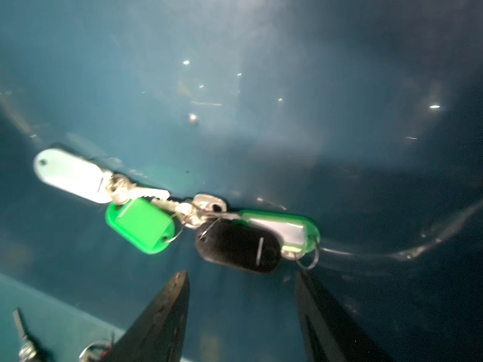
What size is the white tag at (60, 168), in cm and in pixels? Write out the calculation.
Real size ≈ 5.1 cm
Opposite edges: (34, 159), (106, 186)
Size in pixels = √((106 − 34)² + (186 − 159)²) = 77 px
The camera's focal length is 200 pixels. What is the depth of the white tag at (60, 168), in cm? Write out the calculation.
Distance from the camera = focal length × real size / size in pixels = 200 × 5.1 / 77 = 13.2 cm
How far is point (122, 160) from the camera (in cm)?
13.0
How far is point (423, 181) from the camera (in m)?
0.102
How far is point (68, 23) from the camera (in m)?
0.090
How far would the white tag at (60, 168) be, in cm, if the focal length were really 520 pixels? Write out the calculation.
Distance from the camera = focal length × real size / size in pixels = 520 × 5.1 / 77 = 34.4 cm
